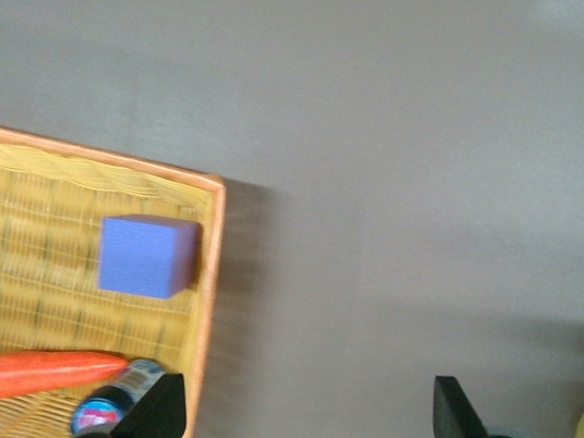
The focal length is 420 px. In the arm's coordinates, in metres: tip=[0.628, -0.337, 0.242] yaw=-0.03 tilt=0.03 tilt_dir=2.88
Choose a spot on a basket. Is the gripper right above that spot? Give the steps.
Basket: pixel (50, 190)
Going straight down, the gripper lands at: (332, 284)
Error right in the image ≈ -0.269 m
Error up in the image ≈ 0.096 m
Image right, in the arm's axes = (cos(yaw), sin(yaw)) = (cos(-0.03), sin(-0.03)) = (1.000, -0.030)
Image up, in the arm's axes = (-sin(yaw), cos(yaw)) = (0.030, 1.000)
Move = error right × image right + error up × image up = -0.269 × (1.000, -0.030) + 0.096 × (0.030, 1.000) = (-0.266, 0.104) m
New position = tip + move = (0.628, -0.337) + (-0.266, 0.104) = (0.362, -0.233) m
Distance to move = √((-0.266)² + 0.104²) = 0.286 m
Lined up (within 0.02 m)? 0.286 ≥ 0.02, so no
